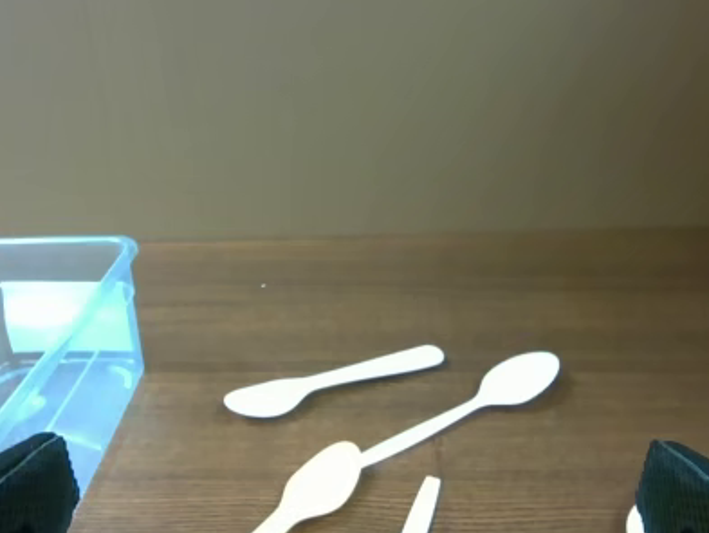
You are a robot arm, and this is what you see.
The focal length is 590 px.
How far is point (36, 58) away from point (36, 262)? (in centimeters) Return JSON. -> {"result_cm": 25.3}
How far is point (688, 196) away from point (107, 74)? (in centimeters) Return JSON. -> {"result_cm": 61.5}
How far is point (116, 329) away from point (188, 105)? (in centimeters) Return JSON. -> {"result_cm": 27.8}
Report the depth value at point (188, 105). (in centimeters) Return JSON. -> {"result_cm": 57.1}
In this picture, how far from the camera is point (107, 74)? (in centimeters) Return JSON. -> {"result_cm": 55.4}
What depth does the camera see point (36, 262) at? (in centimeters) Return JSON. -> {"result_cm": 40.4}
